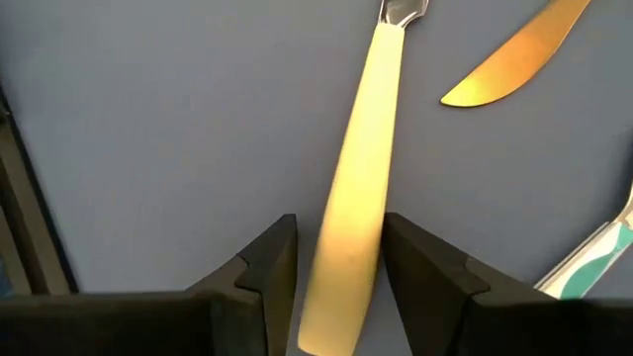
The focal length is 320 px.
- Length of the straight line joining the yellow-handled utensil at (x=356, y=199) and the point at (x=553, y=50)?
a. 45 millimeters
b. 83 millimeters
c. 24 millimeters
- b.
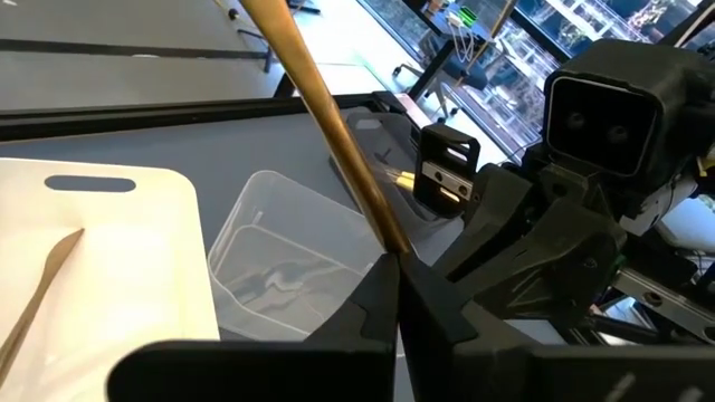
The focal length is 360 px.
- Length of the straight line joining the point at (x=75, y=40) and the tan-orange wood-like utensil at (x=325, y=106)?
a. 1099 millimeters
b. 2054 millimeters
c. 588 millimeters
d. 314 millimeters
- b.
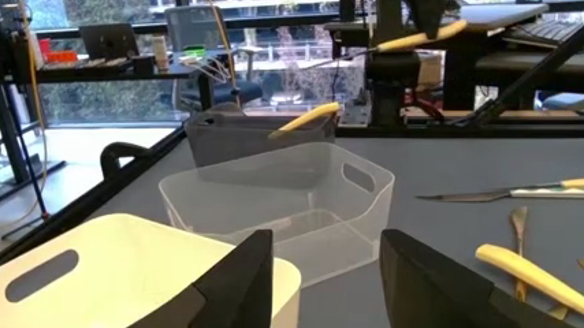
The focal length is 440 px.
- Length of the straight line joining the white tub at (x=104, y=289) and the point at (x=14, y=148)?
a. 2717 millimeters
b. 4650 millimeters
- a.
